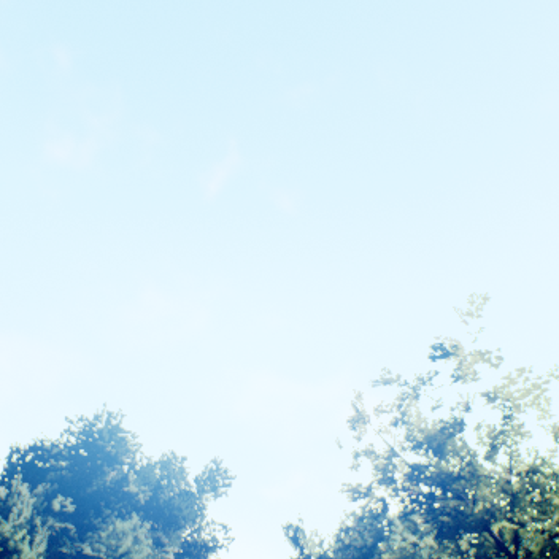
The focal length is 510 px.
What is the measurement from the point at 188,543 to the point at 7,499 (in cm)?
1638

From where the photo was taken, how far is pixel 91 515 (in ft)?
145

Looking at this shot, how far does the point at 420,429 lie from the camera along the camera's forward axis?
84.8 ft

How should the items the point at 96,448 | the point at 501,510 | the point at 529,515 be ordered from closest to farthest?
the point at 529,515 < the point at 501,510 < the point at 96,448

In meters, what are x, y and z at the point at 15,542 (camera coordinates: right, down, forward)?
(-20.86, 20.87, 35.82)

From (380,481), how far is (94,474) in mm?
29315

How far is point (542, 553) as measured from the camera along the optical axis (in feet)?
74.6

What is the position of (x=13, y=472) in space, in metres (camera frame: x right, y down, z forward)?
(-25.16, 18.43, 43.85)

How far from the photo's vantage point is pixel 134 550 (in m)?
35.2

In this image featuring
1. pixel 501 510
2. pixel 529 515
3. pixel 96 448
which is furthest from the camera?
pixel 96 448

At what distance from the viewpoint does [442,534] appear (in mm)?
28921

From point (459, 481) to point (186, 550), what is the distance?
28.2m

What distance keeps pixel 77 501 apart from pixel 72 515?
310 cm

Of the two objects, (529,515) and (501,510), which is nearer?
(529,515)

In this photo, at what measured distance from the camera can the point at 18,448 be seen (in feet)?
149

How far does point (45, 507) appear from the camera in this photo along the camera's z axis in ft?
134

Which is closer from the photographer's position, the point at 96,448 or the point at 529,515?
the point at 529,515

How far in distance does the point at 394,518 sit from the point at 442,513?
52835mm

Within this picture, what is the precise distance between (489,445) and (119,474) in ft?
114

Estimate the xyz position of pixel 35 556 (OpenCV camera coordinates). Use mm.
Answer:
(-18676, 21370, 34758)

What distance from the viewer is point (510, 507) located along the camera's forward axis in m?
20.3

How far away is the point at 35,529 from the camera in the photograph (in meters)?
38.4
